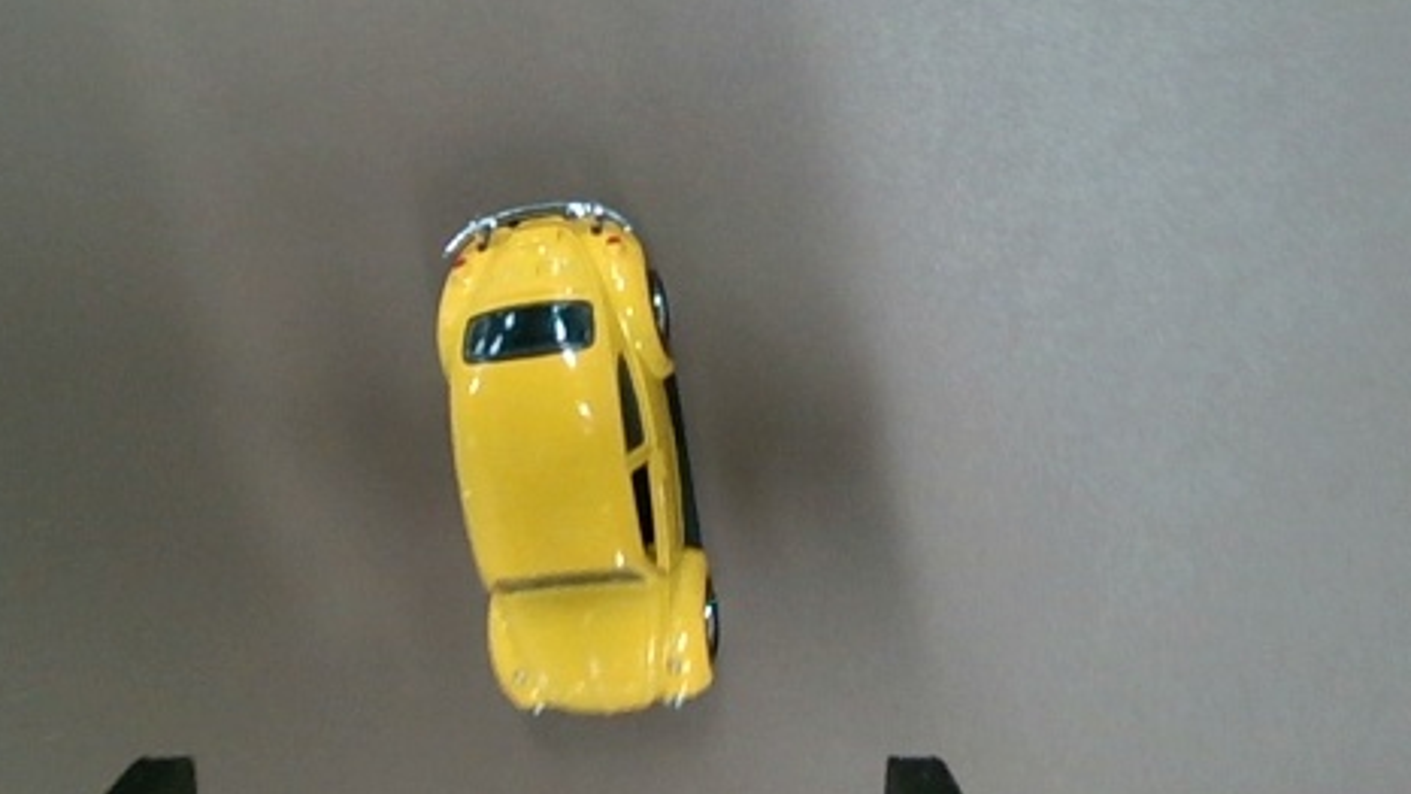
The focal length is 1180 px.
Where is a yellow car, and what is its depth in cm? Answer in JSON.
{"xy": [570, 459], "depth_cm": 21.9}
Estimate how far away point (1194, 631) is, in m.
0.24
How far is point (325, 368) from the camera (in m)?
0.27
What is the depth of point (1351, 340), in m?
0.23
